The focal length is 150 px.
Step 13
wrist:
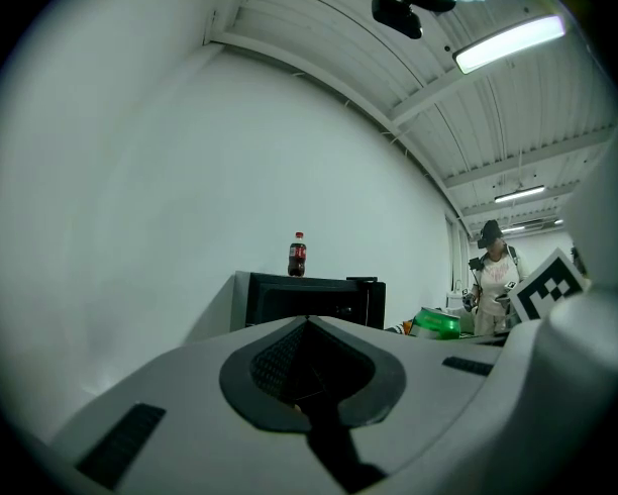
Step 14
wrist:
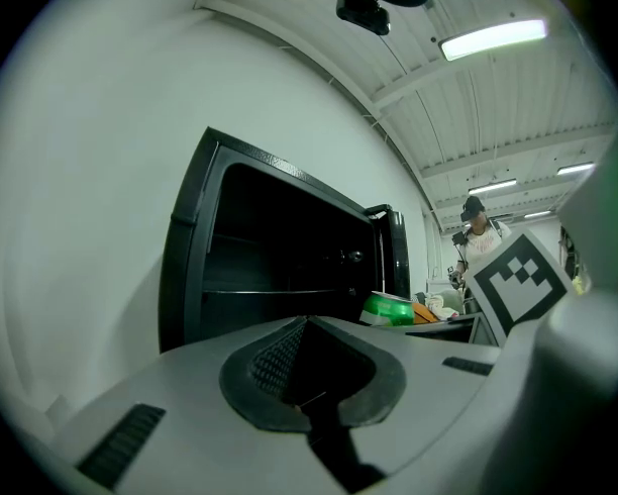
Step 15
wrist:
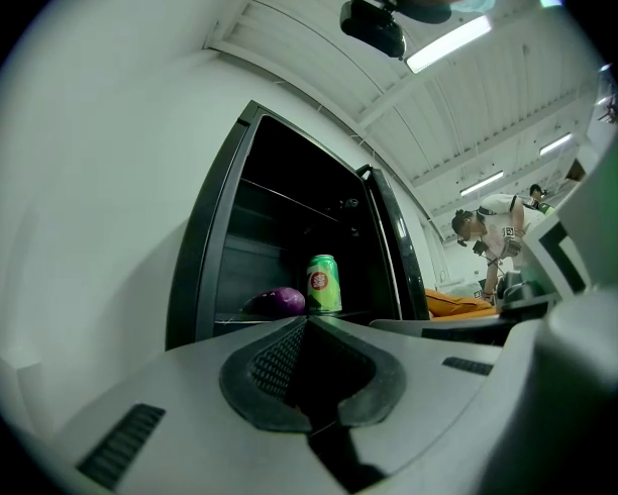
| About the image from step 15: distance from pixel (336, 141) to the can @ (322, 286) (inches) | 64.4 |
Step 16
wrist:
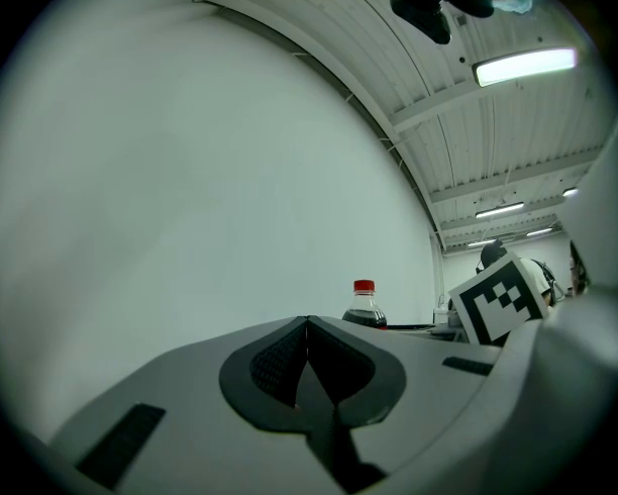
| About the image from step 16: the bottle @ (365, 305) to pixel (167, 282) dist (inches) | 13.5 |
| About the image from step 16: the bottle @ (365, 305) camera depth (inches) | 7.4 |
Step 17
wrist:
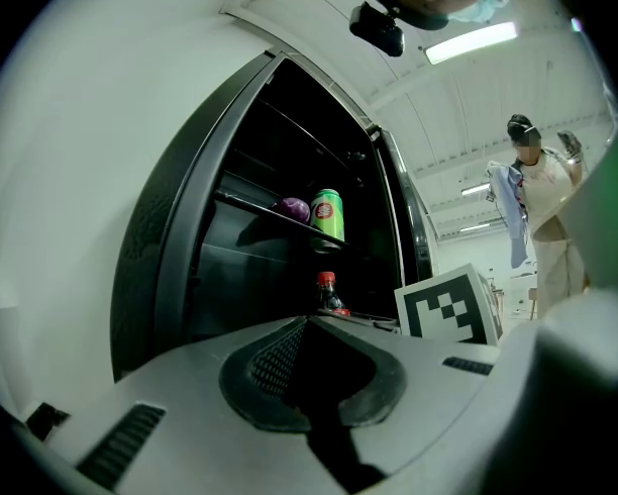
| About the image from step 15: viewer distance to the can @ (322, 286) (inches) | 10.9 |
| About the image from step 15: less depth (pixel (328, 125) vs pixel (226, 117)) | pixel (226, 117) |
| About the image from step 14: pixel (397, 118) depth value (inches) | 59.0 |
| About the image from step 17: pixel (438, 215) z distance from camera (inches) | 155.7 |
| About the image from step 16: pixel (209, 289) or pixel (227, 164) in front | pixel (209, 289) |
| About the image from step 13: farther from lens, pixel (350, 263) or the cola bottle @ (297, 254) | pixel (350, 263) |
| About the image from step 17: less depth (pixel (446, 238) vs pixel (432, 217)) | pixel (432, 217) |
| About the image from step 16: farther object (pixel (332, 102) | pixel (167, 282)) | pixel (332, 102) |
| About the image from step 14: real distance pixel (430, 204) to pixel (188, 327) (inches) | 193.6 |
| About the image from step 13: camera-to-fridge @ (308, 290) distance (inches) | 14.4 |
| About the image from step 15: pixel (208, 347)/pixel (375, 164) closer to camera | pixel (208, 347) |
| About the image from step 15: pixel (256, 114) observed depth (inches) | 8.3 |
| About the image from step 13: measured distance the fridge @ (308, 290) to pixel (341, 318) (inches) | 8.1 |
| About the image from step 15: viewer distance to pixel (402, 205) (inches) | 86.9 |
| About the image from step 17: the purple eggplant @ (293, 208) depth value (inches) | 7.2 |
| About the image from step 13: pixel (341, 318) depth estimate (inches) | 18.8 |
